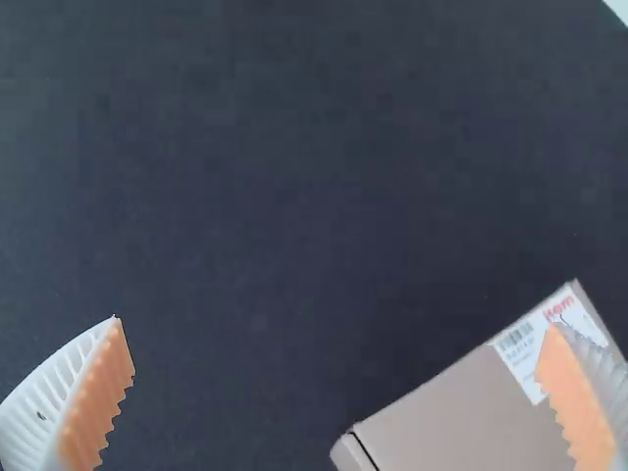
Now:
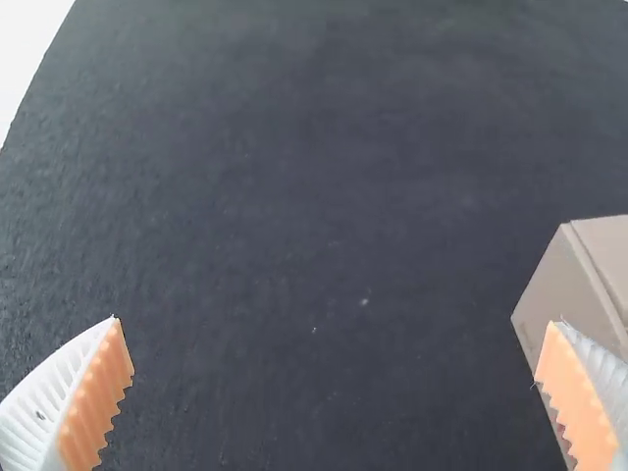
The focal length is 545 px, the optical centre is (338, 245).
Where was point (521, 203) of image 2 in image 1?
[307, 267]
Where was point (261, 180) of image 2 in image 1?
[47, 323]
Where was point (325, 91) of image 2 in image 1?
[83, 171]
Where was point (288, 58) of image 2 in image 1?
[45, 129]
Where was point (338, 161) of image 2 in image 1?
[107, 274]
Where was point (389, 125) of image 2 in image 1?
[151, 200]
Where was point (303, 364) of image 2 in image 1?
out of view
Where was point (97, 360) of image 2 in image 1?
on the gripper
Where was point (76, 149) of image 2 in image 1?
out of view
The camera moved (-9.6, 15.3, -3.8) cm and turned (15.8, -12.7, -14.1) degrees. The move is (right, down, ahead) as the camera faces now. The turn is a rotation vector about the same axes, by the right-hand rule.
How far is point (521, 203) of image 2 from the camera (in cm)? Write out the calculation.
In image 1: (307, 267)
Lens distortion: too large to triangulate
Depth ≈ 39.4 cm
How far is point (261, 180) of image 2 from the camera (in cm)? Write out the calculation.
In image 1: (47, 323)
Lens distortion: too large to triangulate
Depth ≈ 38.6 cm
